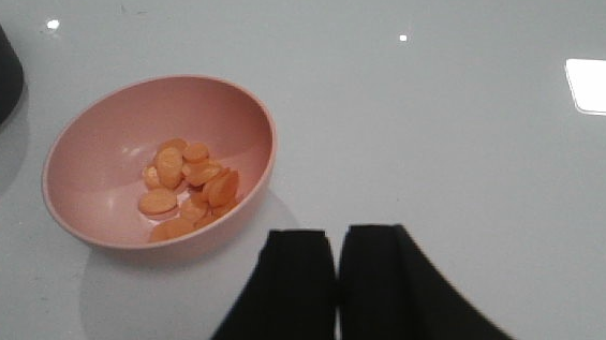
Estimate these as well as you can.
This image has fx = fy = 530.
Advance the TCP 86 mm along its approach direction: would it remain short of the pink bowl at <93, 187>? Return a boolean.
True
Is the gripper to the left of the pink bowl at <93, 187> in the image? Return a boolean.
False
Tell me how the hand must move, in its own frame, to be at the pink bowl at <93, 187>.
148 mm left / 83 mm down / 196 mm forward
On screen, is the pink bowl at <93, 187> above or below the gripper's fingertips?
Above
